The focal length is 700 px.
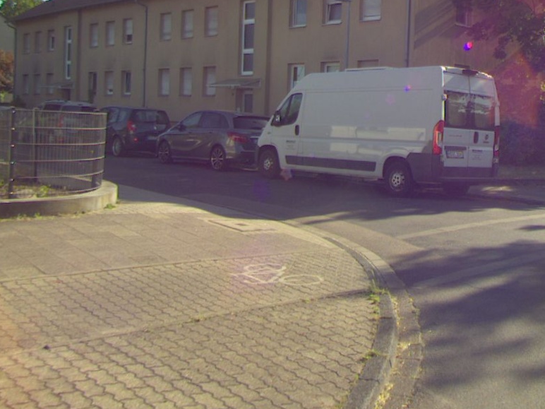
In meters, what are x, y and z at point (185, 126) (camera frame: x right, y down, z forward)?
(-2.37, -2.08, 19.46)

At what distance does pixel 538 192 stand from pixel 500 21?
10.2 metres

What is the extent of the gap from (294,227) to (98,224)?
2522 millimetres

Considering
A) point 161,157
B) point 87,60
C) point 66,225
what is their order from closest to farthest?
point 66,225, point 161,157, point 87,60

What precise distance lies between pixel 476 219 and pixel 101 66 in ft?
113

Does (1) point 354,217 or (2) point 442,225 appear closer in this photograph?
(2) point 442,225

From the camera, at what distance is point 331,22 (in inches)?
1049

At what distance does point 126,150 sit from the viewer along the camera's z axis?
74.5 feet

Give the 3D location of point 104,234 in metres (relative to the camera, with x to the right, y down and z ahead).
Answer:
(-1.83, 0.30, 8.00)

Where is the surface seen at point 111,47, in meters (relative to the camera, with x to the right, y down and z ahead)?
(-9.08, -8.58, 40.08)

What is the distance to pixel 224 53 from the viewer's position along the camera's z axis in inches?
1261

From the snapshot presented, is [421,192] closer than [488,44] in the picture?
Yes

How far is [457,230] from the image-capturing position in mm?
9235

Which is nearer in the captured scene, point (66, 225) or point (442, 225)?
point (66, 225)

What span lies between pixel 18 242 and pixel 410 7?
19.1 meters

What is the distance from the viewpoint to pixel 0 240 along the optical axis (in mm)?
7430

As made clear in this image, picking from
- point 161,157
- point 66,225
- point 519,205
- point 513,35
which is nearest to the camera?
point 66,225

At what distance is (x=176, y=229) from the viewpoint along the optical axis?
8563 millimetres

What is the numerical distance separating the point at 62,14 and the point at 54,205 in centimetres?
3854

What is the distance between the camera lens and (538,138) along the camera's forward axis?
62.2 ft

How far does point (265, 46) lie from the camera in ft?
96.6

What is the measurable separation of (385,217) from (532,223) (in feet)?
6.94

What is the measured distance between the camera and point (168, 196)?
12105mm
